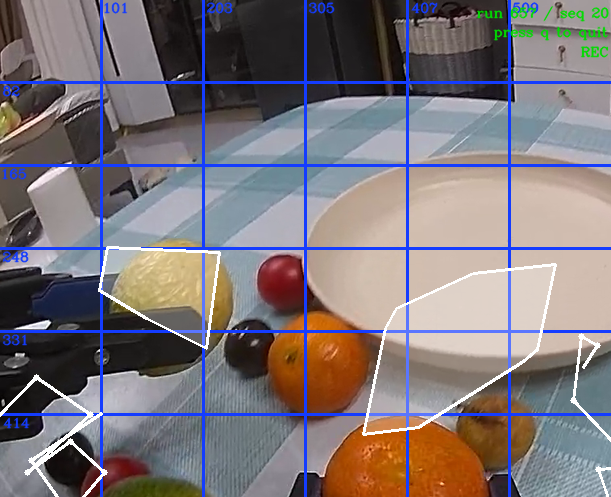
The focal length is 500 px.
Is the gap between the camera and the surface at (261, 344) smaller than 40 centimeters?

yep

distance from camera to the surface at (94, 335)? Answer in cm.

About 14 centimeters.

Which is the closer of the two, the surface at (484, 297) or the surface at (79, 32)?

It looks like the surface at (484, 297) is nearer.

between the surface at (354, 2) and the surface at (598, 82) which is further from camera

The surface at (354, 2) is further.

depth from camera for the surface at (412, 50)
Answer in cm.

Close to 171 centimeters.

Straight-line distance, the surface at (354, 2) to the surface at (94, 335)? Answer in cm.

Best guess: 202 centimeters.

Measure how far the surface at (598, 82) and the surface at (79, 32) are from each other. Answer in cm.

Around 310 centimeters, point to point.

